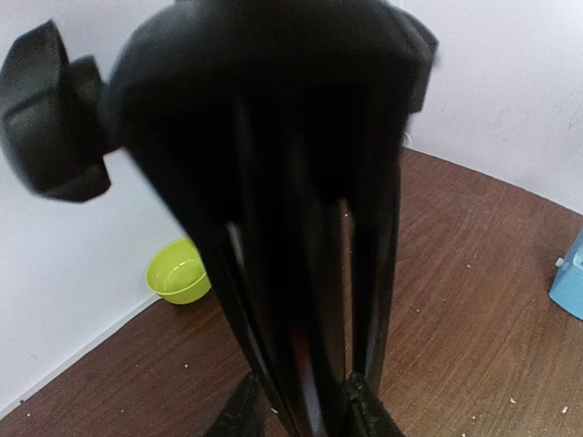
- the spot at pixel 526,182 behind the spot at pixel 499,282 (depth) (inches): 7
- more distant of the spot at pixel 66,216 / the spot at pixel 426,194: spot at pixel 426,194
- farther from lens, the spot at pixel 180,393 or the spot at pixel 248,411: spot at pixel 180,393
